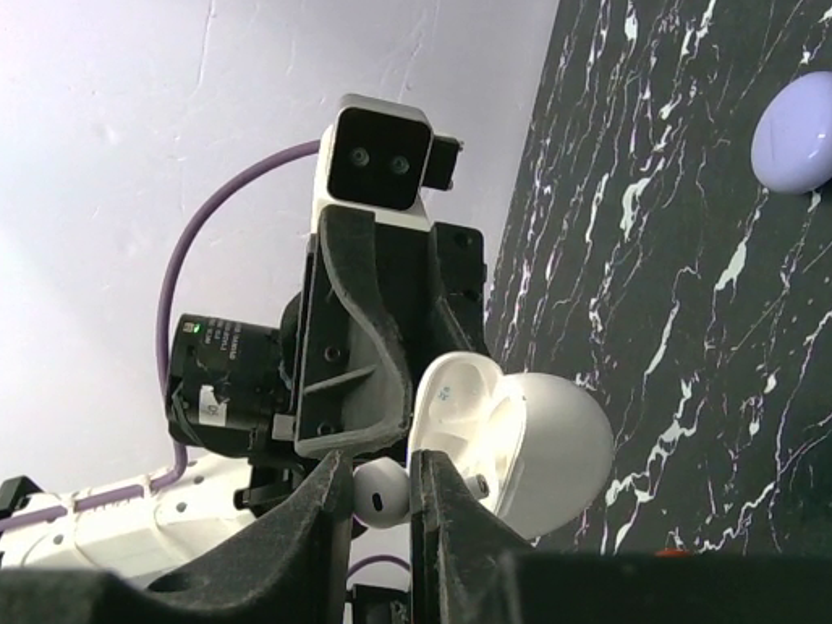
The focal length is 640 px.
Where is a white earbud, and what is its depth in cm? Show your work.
Position in the image: (379, 480)
Opposite edges: (382, 457), (382, 527)
Apparent span = 527 - 457 = 70 px
Physical span ≈ 1.7 cm
Depth = focal length · physical span / apparent span = 640 · 1.7 / 70 = 15.5 cm
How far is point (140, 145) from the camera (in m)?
0.633
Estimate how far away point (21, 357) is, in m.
0.708
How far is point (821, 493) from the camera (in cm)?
25.9
